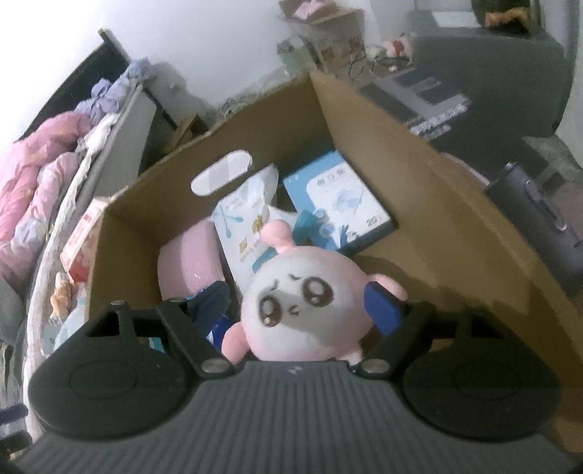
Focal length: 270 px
The real-world distance between the point at (116, 213) and the point at (468, 201) is approximately 34 cm.
Weighing the point at (113, 94) against the point at (314, 126) for camera distance, the nearer is the point at (314, 126).
Of the two, the point at (474, 117) and the point at (261, 372), the farther is the point at (474, 117).
The z-distance from the camera to the point at (468, 201) is 11 cm.
The distance from the camera to the point at (116, 213) is 28 cm.
The camera depth at the point at (380, 20) is 99 cm.
